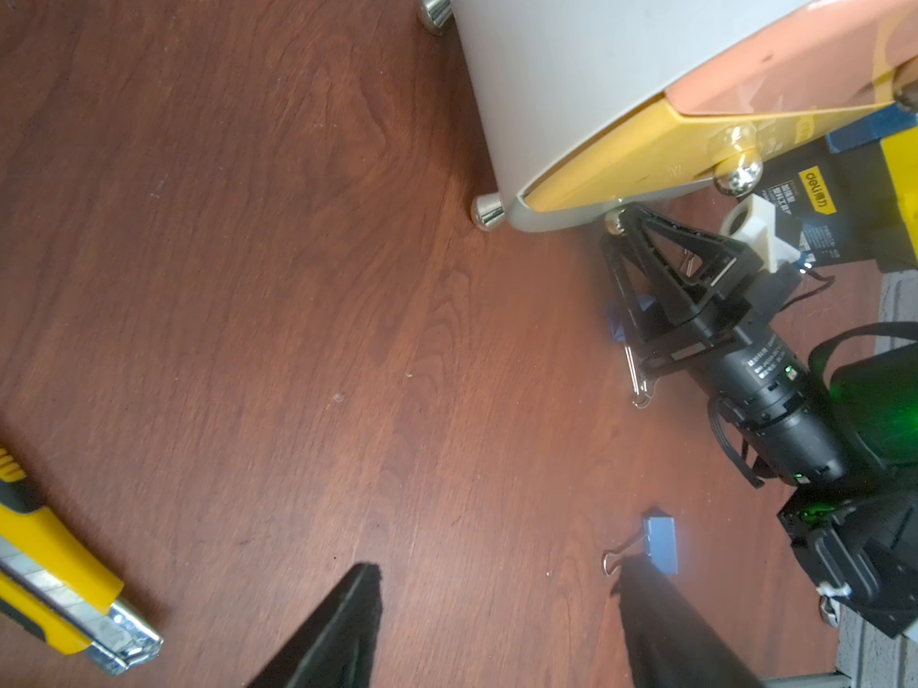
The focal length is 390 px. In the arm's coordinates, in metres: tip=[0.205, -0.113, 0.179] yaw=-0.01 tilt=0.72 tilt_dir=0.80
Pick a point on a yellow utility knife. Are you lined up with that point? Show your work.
Yellow utility knife: at (62, 593)
Going straight down, the gripper lands at: (365, 446)
Error right in the image ≈ -0.124 m
Error up in the image ≈ -0.039 m
Image right, in the arm's axes = (cos(yaw), sin(yaw)) = (cos(-0.01), sin(-0.01)) = (1.000, -0.010)
Image up, in the arm's axes = (-sin(yaw), cos(yaw)) = (0.010, 1.000)
Move = error right × image right + error up × image up = -0.124 × (1.000, -0.010) + (-0.039) × (0.010, 1.000) = (-0.124, -0.038) m
Goal = tip + move = (0.205, -0.113) + (-0.124, -0.038) = (0.081, -0.151) m
Length of the move = √((-0.124)² + (-0.038)²) = 0.130 m
Lined up (within 0.02 m)? 0.130 ≥ 0.02, so no
